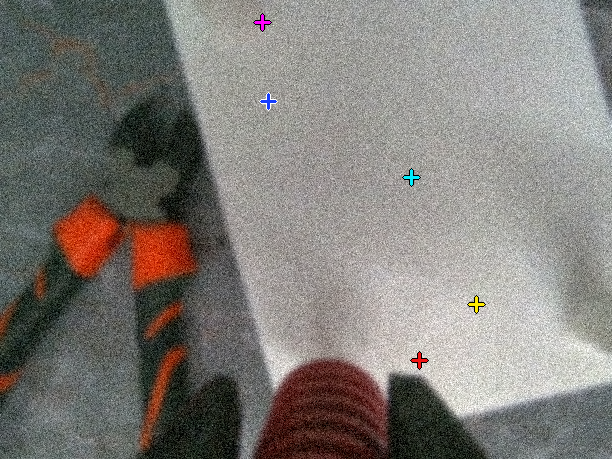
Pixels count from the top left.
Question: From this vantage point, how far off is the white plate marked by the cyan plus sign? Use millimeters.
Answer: approx. 149mm

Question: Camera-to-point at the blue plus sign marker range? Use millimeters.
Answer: approx. 155mm

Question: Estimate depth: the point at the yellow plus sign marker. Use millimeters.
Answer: approx. 145mm

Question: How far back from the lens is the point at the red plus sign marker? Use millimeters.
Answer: approx. 147mm

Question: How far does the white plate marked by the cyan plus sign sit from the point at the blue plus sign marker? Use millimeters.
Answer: approx. 51mm

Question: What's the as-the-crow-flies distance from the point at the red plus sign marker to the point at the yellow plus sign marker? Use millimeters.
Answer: approx. 25mm

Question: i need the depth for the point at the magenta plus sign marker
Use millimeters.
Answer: approx. 154mm

